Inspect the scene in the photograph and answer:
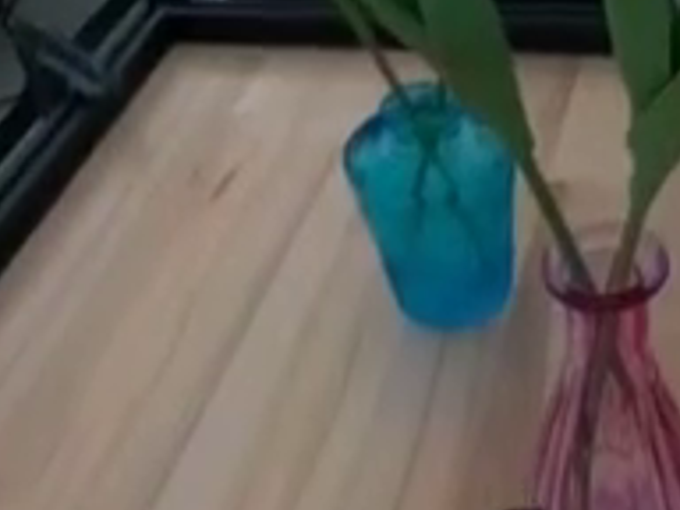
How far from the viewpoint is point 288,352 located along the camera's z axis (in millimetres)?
514

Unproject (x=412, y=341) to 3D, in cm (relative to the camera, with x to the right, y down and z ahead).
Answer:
(3.2, 3.8, 50.4)

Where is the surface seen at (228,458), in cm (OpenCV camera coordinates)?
(-4.3, 8.2, 47.4)

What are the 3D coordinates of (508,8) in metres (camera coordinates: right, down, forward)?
(0.099, -0.143, 0.680)

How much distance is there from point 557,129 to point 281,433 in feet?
0.761

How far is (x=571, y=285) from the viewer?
304 millimetres

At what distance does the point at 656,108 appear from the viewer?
0.777ft

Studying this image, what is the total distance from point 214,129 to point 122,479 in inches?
9.57

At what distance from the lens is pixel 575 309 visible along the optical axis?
30.6cm

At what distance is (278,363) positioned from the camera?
51.1cm

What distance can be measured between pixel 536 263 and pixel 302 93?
0.203 m

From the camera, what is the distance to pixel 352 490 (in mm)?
448

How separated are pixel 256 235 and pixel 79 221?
0.093 metres

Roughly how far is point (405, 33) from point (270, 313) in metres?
0.288

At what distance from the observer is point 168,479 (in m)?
0.471

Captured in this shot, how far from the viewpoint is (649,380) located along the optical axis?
1.072 ft

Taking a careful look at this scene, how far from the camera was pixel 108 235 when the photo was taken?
60.4 cm
